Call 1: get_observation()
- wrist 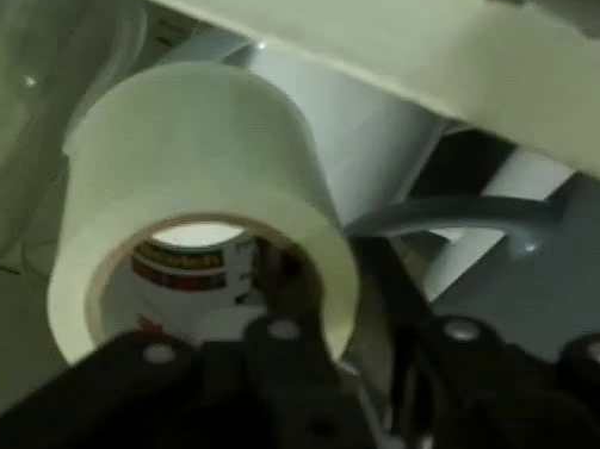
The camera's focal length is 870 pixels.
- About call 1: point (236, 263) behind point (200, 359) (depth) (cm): 6.1
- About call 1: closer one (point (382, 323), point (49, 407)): point (49, 407)
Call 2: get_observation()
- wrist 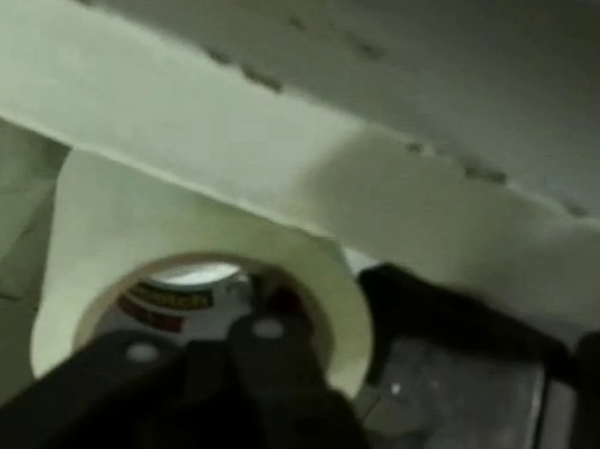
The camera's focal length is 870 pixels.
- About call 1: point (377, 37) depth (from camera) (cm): 13.6
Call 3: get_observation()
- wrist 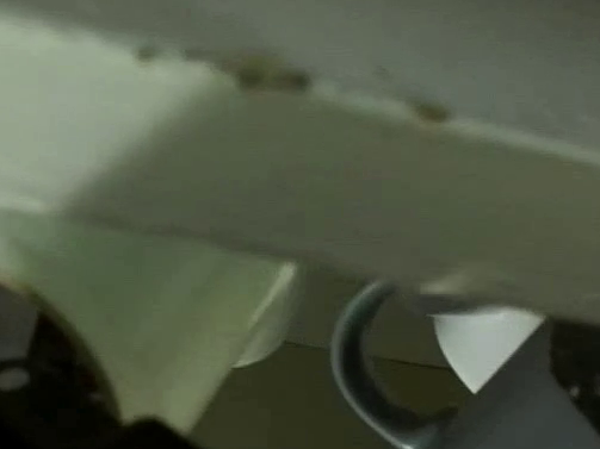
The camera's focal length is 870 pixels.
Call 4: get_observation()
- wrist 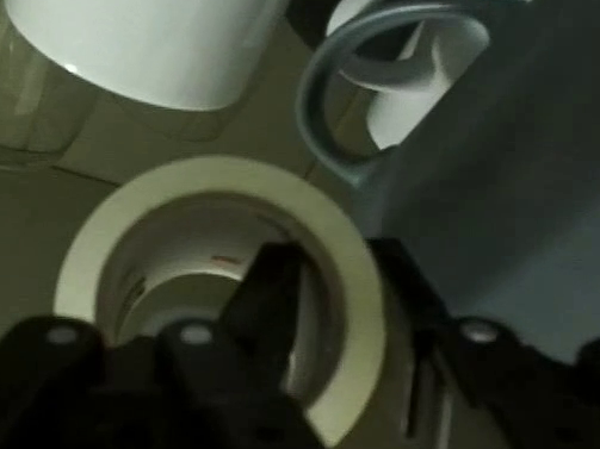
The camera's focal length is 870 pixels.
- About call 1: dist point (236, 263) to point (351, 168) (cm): 8.8
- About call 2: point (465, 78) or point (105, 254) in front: point (105, 254)
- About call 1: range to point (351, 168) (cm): 26.3
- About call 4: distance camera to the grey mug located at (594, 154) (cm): 19.4
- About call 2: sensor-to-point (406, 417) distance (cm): 14.1
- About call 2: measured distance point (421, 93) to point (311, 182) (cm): 3.5
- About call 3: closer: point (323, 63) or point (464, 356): point (323, 63)
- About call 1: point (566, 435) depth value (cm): 10.3
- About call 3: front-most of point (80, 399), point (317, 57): point (317, 57)
